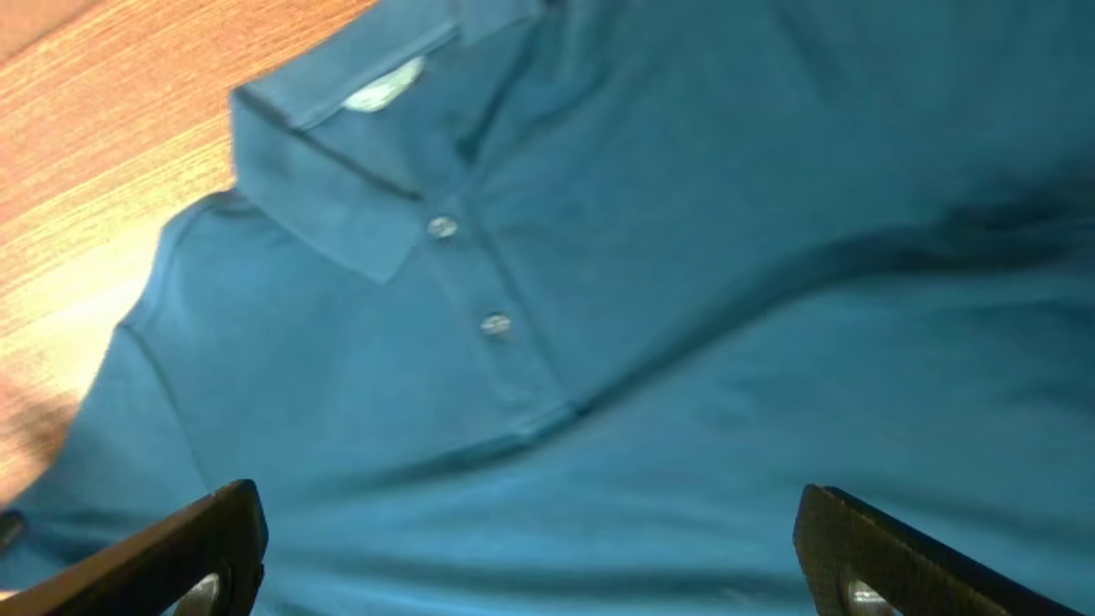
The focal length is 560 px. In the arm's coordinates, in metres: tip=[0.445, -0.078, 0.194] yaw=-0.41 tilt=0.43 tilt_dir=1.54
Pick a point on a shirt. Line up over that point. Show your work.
Shirt: at (628, 283)
Going straight down, the gripper lands at: (608, 362)
Offset right in the image: about 0.010 m
Offset up in the image: about 0.042 m
Image right, in the arm's axes = (cos(yaw), sin(yaw)) = (cos(-0.41), sin(-0.41)) = (0.917, -0.399)
Image up, in the arm's axes = (-sin(yaw), cos(yaw)) = (0.399, 0.917)
Move = offset right * image right + offset up * image up = 0.010 * (0.917, -0.399) + 0.042 * (0.399, 0.917) = (0.026, 0.035) m
New position = tip + move = (0.445, -0.078) + (0.026, 0.035) = (0.471, -0.043) m
Length of the move = sqrt(0.026^2 + 0.035^2) = 0.044 m
Lined up before the move (within 0.02 m)? 0.044 >= 0.02, so no
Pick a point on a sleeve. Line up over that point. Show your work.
Sleeve: at (124, 476)
Going straight down, the gripper lands at: (608, 362)
Offset right in the image: about -0.316 m
Offset up in the image: about -0.085 m
Image right, in the arm's axes = (cos(yaw), sin(yaw)) = (cos(-0.41), sin(-0.41)) = (0.917, -0.399)
Image up, in the arm's axes = (-sin(yaw), cos(yaw)) = (0.399, 0.917)
Move = offset right * image right + offset up * image up = -0.316 * (0.917, -0.399) + (-0.085) * (0.399, 0.917) = (-0.324, 0.048) m
New position = tip + move = (0.445, -0.078) + (-0.324, 0.048) = (0.121, -0.030) m
Length of the move = sqrt((-0.324)^2 + 0.048^2) = 0.328 m
Lined up before the move (within 0.02 m)? 0.328 >= 0.02, so no
